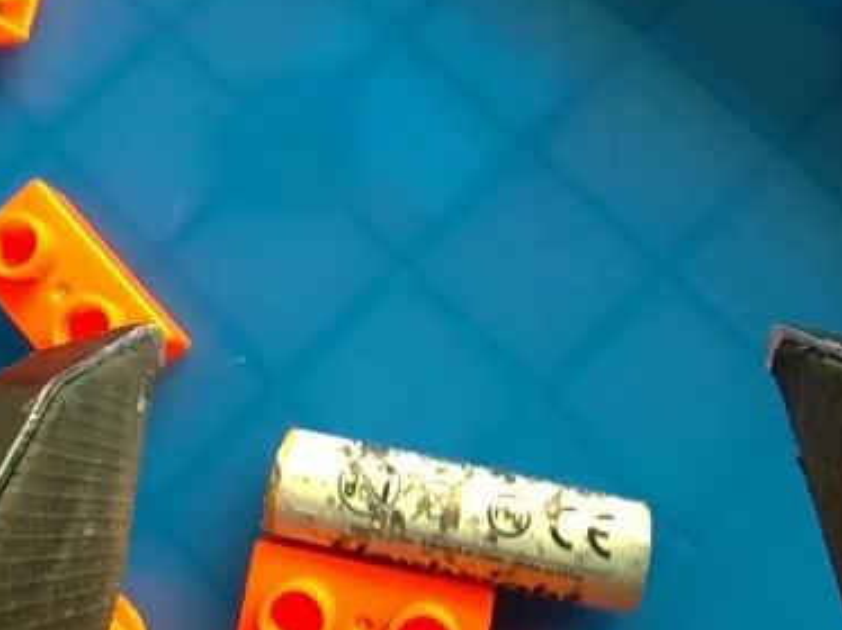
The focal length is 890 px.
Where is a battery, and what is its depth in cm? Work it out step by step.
Pixel: (458, 518)
Edge pixels: (270, 477), (648, 561)
Span in the image = √((648 - 270)² + (561 - 477)²) = 387 px
Physical span ≈ 4.9 cm
Depth = focal length × physical span / span in the image = 890 × 4.9 / 387 = 11.3 cm
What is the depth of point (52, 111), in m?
0.142
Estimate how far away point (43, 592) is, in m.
0.070
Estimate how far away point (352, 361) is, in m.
0.132
